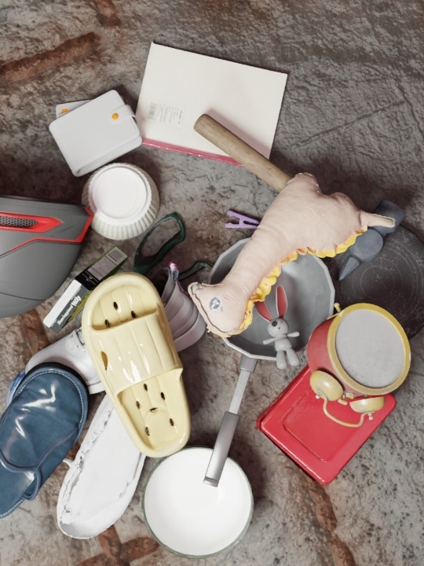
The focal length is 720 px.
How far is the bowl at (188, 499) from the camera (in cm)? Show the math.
Edge pixels: (142, 502), (253, 502)
True span parallel to the image plane ≈ 15.6 cm
Apparent span = 253 - 142 = 111 px
Distance from the camera = focal length × true span / apparent span = 720 × 15.6 / 111 = 101.2 cm
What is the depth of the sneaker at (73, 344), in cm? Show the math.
Edge pixels: (10, 393), (178, 282)
True span parallel to the image plane ≈ 27.6 cm
Apparent span = √((178 - 10)² + (393 - 282)²) = 201 px
Distance from the camera = focal length × true span / apparent span = 720 × 27.6 / 201 = 98.9 cm
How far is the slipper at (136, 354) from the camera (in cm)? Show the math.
Edge pixels: (111, 276), (167, 456)
True span parallel to the image plane ≈ 24.2 cm
Apparent span = √((167 - 111)² + (456 - 276)²) = 189 px
Distance from the camera = focal length × true span / apparent span = 720 × 24.2 / 189 = 92.2 cm
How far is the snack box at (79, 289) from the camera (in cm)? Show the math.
Edge pixels: (119, 248), (47, 327)
True span parallel to the image plane ≈ 14.4 cm
Apparent span = √((119 - 47)² + (327 - 248)²) = 107 px
Distance from the camera = focal length × true span / apparent span = 720 × 14.4 / 107 = 96.9 cm
